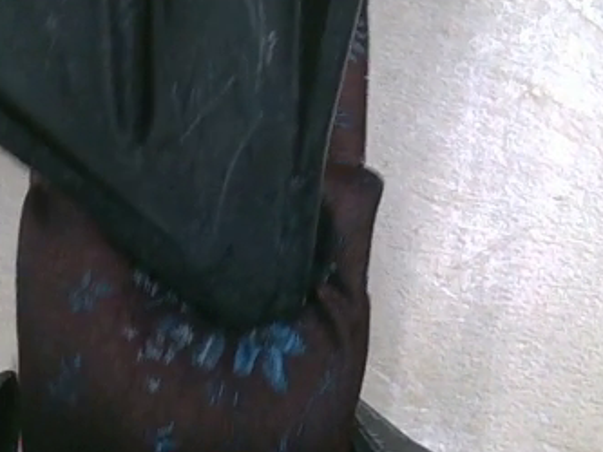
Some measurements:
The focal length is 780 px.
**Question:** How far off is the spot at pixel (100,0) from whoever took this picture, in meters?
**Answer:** Estimated at 0.079 meters.

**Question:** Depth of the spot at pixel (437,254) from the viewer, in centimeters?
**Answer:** The spot at pixel (437,254) sits about 15.9 centimeters away.

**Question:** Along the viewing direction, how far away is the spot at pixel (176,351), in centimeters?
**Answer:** 10.6 centimeters, roughly.

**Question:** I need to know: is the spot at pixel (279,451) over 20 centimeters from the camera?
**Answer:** No.

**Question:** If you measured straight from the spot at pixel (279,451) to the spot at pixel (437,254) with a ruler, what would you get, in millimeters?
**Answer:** I'd say 63 millimeters.

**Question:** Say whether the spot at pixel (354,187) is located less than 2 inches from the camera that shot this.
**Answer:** No.

